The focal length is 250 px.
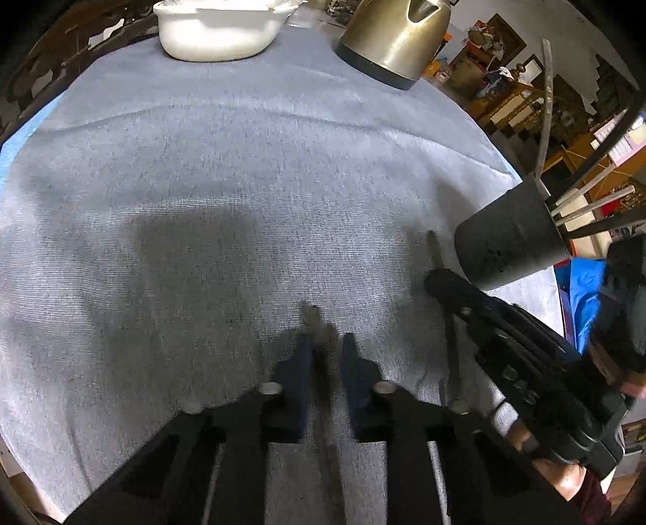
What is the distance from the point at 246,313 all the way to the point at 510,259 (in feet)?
0.652

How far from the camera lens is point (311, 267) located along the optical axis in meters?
0.146

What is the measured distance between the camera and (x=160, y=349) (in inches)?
3.90

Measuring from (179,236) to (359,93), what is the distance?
0.918 feet

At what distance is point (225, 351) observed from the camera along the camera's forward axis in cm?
11.2

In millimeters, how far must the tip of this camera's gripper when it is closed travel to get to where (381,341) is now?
40

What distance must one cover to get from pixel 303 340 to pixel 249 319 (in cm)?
3.0

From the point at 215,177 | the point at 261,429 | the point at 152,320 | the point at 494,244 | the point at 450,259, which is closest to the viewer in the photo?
the point at 261,429

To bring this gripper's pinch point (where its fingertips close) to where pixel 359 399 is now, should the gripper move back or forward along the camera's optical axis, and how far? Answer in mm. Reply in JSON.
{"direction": "back", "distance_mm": 52}

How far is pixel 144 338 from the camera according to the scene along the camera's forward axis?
0.319 ft

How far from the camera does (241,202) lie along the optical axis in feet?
0.467

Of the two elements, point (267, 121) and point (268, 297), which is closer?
point (268, 297)

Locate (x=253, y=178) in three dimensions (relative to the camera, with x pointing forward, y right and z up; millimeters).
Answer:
(152, -46, 66)

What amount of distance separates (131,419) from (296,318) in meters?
0.107

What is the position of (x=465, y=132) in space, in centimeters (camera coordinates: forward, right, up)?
(36.6, 28.1, 28.6)

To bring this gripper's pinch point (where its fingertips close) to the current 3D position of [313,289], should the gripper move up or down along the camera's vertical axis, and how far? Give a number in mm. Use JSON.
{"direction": "up", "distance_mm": 28}

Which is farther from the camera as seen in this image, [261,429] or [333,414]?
[333,414]

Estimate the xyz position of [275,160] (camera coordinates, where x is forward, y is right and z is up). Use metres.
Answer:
(0.163, -0.034, 0.084)

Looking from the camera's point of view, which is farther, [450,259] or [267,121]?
[450,259]

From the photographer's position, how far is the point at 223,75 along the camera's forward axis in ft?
0.593

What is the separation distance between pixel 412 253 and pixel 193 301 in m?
0.154

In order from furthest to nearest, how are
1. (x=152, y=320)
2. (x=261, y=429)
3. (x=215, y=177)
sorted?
(x=215, y=177)
(x=152, y=320)
(x=261, y=429)

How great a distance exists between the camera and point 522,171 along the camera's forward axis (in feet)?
5.813

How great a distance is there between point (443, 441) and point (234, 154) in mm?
196

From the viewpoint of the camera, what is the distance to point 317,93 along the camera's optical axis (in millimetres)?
218

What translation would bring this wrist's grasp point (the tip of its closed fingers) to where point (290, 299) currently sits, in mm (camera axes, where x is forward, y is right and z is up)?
(4, -17, 23)

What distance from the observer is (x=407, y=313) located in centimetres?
16.1
